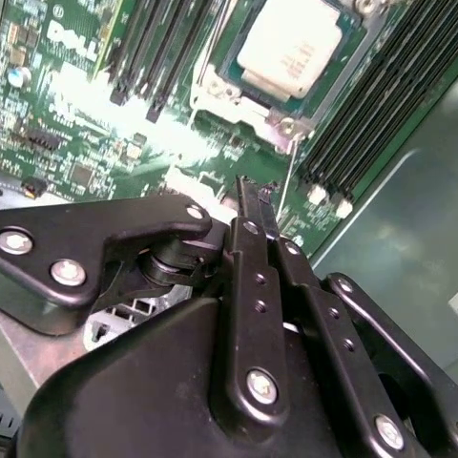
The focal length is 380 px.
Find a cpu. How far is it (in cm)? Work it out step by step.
Position in the image: (289, 46)
Opposite edges: (252, 25), (327, 64)
Apparent size = √((327 - 252)² + (64 - 25)²) = 85 px
Actual size ≈ 4.3 cm
Depth = focal length × actual size / apparent size = 380 × 4.3 / 85 = 19.2 cm
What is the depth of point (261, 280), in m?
0.095
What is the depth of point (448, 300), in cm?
15.7
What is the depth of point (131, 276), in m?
0.107
